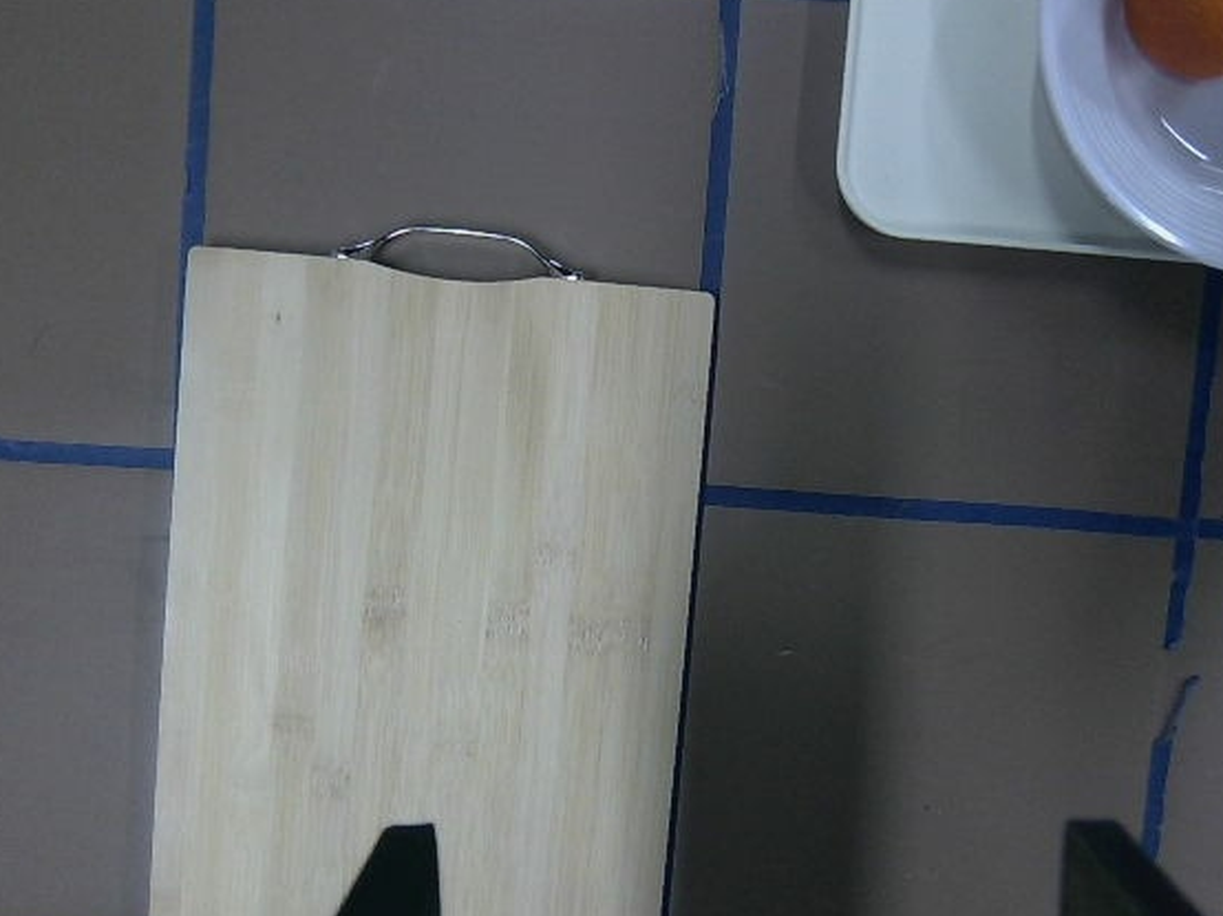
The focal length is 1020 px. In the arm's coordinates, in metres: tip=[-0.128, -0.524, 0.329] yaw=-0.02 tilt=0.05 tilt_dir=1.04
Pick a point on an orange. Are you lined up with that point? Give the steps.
Orange: at (1208, 9)
Spot straight below the gripper: (672, 563)
Offset right in the picture ≈ 0.229 m
Offset up in the picture ≈ 0.238 m
Picture right, in the arm's axes = (cos(yaw), sin(yaw)) = (cos(-0.02), sin(-0.02)) = (1.000, -0.020)
Picture up, in the arm's axes = (-sin(yaw), cos(yaw)) = (0.020, 1.000)
Move = offset right × picture right + offset up × picture up = 0.229 × (1.000, -0.020) + 0.238 × (0.020, 1.000) = (0.234, 0.233) m
Goal = tip + move = (-0.128, -0.524) + (0.234, 0.233) = (0.106, -0.291) m
Distance to move = √(0.234² + 0.233²) = 0.330 m
Lined up (within 0.02 m)? 0.330 ≥ 0.02, so no
